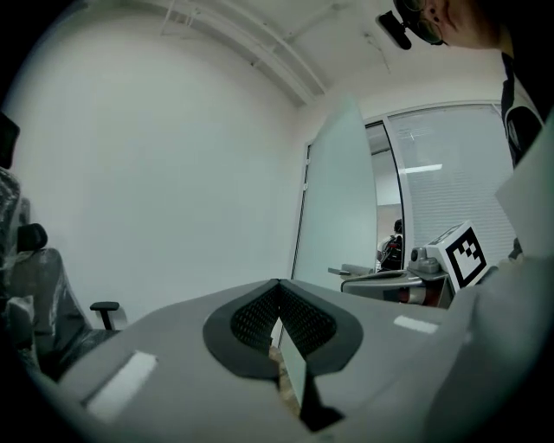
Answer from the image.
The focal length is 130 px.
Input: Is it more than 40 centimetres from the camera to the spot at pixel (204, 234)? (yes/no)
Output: yes
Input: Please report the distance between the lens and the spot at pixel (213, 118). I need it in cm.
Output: 90.7 centimetres
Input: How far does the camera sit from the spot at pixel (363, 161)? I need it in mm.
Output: 524 millimetres
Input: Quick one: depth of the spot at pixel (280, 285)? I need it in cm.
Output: 10.2 centimetres
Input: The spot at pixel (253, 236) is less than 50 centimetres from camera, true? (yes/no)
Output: no
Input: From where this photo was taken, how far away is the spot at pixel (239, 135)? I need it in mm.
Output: 1092 millimetres
